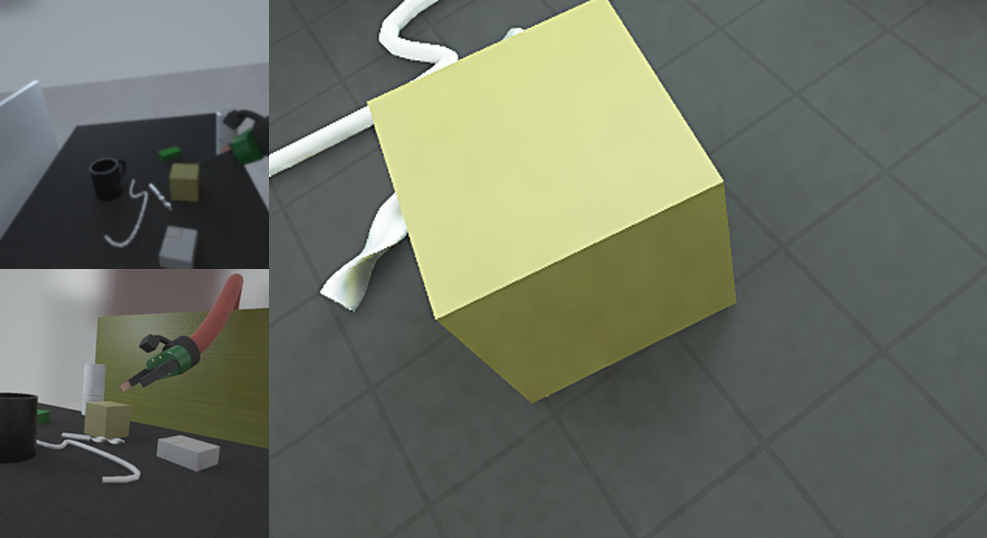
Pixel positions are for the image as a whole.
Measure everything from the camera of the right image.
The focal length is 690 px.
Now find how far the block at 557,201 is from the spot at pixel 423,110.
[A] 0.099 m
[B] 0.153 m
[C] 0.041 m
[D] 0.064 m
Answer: [C] 0.041 m
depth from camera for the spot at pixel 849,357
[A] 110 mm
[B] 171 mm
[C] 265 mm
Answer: [B] 171 mm
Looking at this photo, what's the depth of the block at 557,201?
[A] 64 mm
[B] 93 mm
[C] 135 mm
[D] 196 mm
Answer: [C] 135 mm
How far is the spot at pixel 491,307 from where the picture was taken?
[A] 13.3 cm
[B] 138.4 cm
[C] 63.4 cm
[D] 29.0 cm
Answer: [A] 13.3 cm
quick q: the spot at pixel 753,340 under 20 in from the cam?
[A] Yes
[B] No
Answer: [A] Yes
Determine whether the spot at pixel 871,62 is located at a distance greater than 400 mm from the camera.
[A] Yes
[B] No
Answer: [B] No
